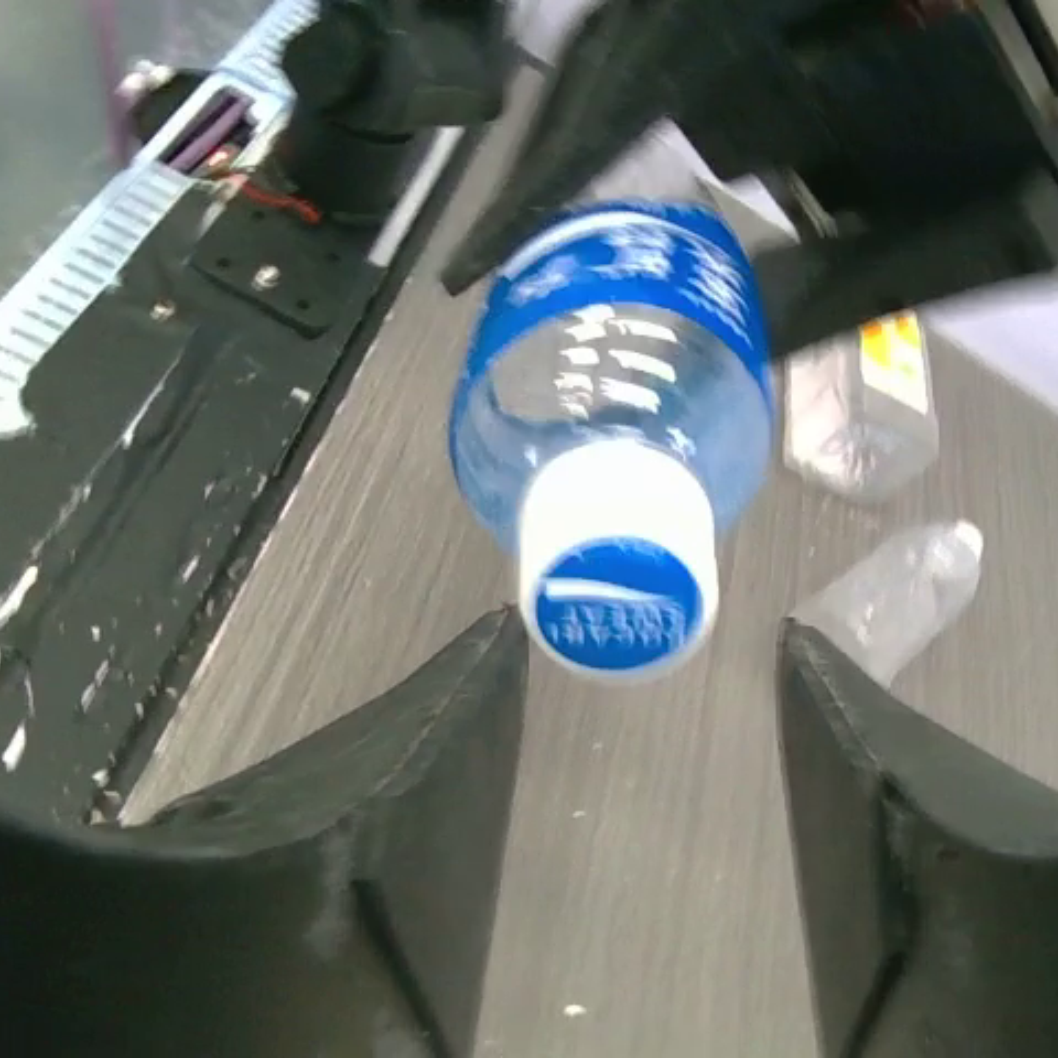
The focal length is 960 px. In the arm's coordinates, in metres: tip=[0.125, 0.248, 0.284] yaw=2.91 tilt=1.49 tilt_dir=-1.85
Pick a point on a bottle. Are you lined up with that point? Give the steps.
Bottle: at (611, 395)
Spot straight below the gripper: (647, 639)
Gap right in the picture ≈ -0.013 m
Gap up in the picture ≈ 0.037 m
Picture right, in the arm's axes = (cos(yaw), sin(yaw)) = (cos(2.91), sin(2.91)) = (-0.973, 0.230)
Picture up, in the arm's axes = (-sin(yaw), cos(yaw)) = (-0.230, -0.973)
Move = gap right × picture right + gap up × picture up = -0.013 × (-0.973, 0.230) + 0.037 × (-0.230, -0.973) = (0.004, -0.039) m
Target = tip + move = (0.125, 0.248) + (0.004, -0.039) = (0.129, 0.209) m
Distance to move = √(0.004² + (-0.039)²) = 0.039 m
Lined up (within 0.02 m)? 0.039 ≥ 0.02, so no
